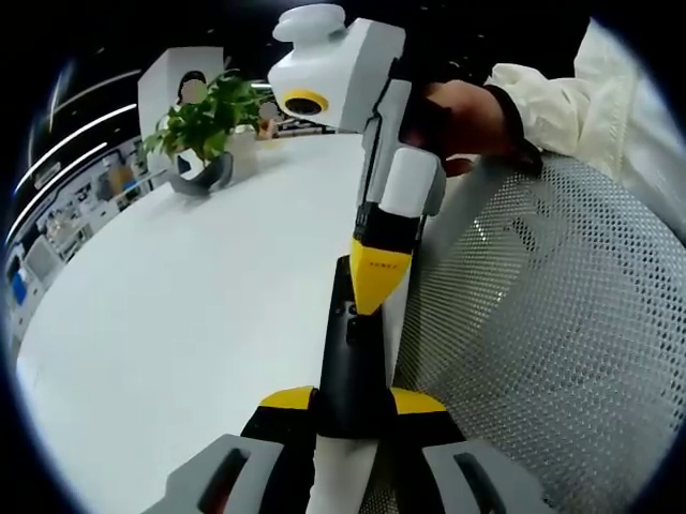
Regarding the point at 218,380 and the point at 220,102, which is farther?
the point at 220,102

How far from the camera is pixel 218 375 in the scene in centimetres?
12.7

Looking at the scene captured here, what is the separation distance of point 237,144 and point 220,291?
472mm

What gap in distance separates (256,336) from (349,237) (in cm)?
14.9

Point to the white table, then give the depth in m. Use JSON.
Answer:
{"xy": [194, 300], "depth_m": 0.182}

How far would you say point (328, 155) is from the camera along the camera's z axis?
62.8cm

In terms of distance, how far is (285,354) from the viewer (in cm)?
14.3

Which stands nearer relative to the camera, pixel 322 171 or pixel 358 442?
pixel 358 442

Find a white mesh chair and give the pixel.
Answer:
(557,321)

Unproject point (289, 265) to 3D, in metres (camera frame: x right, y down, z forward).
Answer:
(-0.064, -0.009, 0.219)

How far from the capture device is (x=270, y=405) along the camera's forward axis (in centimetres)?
8.1

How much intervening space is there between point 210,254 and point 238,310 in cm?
11.7

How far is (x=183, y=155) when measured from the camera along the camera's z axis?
428 millimetres

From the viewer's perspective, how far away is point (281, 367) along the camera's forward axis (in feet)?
0.446

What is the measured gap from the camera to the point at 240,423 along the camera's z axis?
4.07 inches

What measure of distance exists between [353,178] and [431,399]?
1.398ft

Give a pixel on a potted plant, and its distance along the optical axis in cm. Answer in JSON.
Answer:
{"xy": [205, 123], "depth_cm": 36.7}

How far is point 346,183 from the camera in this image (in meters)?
0.402

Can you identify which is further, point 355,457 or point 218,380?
point 218,380

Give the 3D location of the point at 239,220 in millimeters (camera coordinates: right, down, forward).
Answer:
(-174, -81, 307)

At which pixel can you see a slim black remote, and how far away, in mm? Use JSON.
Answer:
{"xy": [347, 359], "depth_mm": 118}
